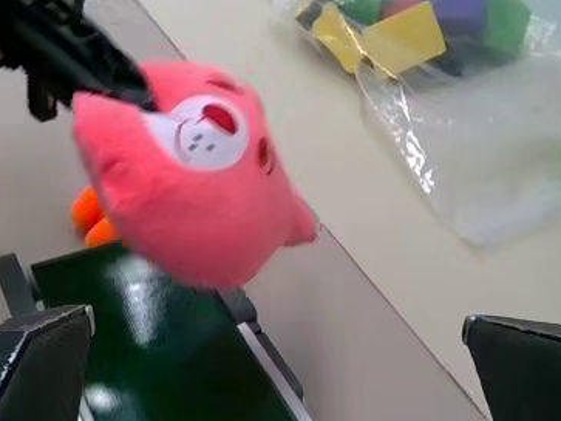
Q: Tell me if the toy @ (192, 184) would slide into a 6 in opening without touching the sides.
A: Yes.
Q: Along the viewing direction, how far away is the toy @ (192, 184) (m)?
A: 0.225
